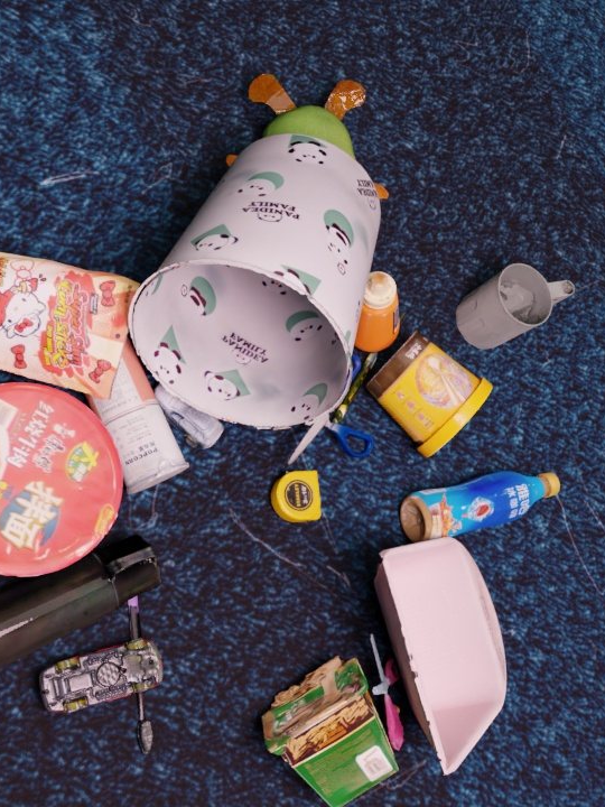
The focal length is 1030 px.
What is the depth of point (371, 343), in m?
1.260
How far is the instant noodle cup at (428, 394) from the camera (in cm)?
123.7
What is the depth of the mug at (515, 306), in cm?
133.6
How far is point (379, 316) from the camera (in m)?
1.175
